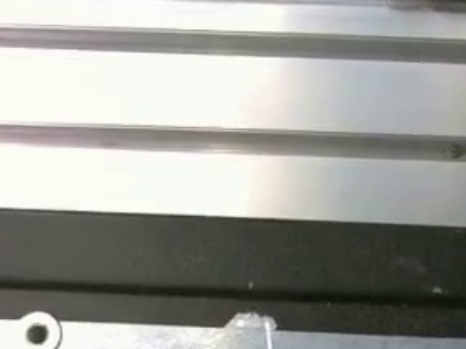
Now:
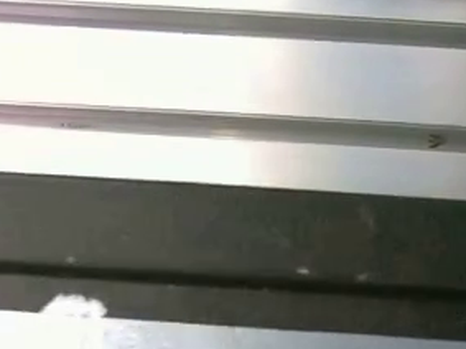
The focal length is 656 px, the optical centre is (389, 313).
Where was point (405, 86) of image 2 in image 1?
[430, 101]
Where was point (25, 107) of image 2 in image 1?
[71, 128]
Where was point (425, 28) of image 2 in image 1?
[447, 46]
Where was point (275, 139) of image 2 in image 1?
[308, 153]
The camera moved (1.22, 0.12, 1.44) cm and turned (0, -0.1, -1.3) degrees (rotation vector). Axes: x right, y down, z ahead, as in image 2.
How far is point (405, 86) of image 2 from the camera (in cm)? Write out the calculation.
Match in image 1: (430, 101)
Lens distortion: small
Without the rotation = (430, 101) rotated by (0, 0.1, 1.3) degrees = (436, 102)
Parallax in x = 436 - 405 = 31 px
Pixels from centre = 436 - 389 = 47 px
Depth = (focal length * move right - pixels from centre * move ahead) / parallax = (656 * 1.22 - 47 * 1.44) / 31 = (800.32 - 67.68) / 31 = 732.64 / 31 = 23.6 cm
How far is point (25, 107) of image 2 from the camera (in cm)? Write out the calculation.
Match in image 1: (71, 128)
Lens distortion: too large to triangulate
Estimated depth: about 23.6 cm
